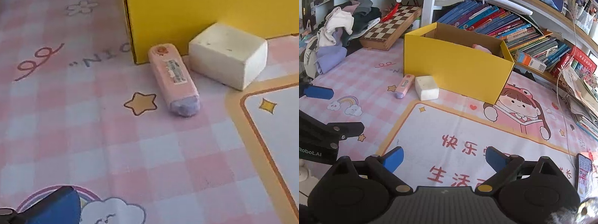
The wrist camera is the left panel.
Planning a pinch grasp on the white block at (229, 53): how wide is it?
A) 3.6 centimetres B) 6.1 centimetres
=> B)
